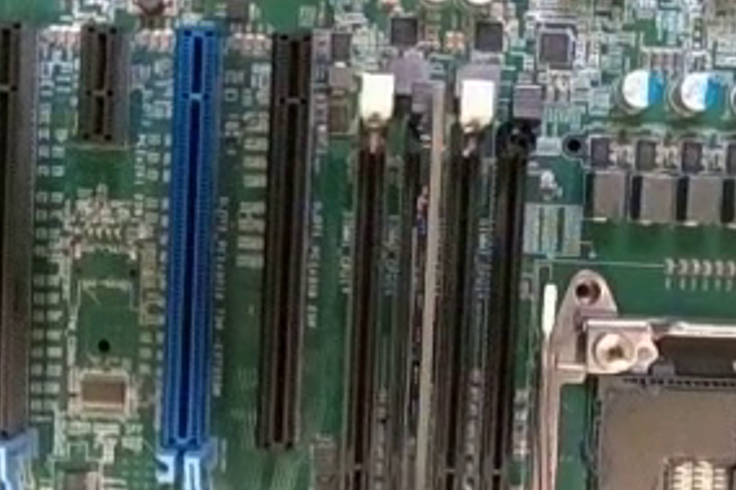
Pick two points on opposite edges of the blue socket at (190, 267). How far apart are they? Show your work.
Real span ≈ 9.1 cm
Opposite edges: (184, 457), (198, 25)
Span in the image = √((198 − 184)² + (457 − 25)²) = 432 px
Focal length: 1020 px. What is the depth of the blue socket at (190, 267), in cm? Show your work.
Depth = focal length × real span / span in the image = 1020 × 9.1 / 432 = 21.5 cm
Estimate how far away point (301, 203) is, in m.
0.221
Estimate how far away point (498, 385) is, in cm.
22.7
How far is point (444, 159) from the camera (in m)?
0.222
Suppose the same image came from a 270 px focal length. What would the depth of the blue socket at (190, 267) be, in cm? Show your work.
Depth = focal length × real span / span in the image = 270 × 9.1 / 432 = 5.7 cm
